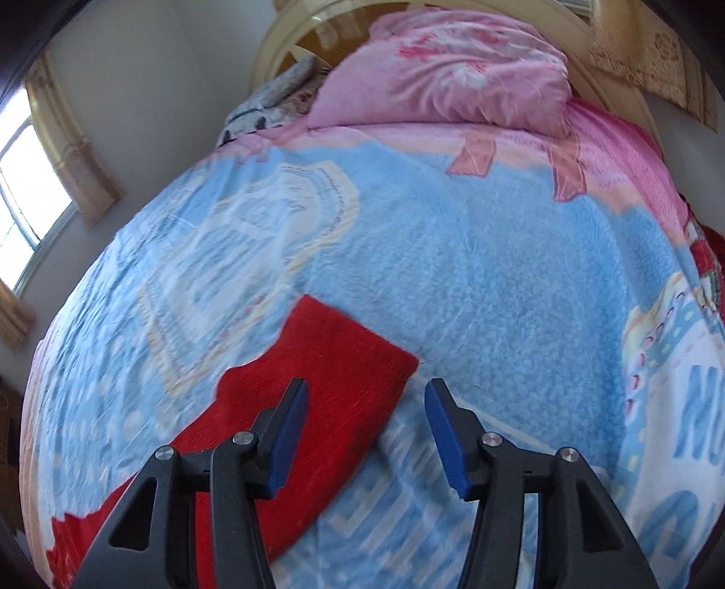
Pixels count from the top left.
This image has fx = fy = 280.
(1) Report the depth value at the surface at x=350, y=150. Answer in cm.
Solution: Roughly 39.9 cm from the viewpoint.
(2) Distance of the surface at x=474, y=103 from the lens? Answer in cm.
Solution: The depth is 34.8 cm.
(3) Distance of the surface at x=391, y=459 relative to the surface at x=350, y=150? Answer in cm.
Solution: It comes to 43.5 cm.
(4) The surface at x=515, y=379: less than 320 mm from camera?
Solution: Yes
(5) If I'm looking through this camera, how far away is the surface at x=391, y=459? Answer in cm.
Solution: 12.7 cm or so.
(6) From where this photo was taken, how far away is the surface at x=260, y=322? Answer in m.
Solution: Its depth is about 0.215 m.
